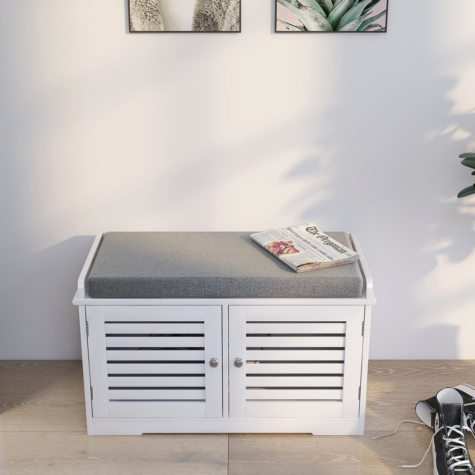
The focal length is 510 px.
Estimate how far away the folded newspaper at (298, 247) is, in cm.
165.3
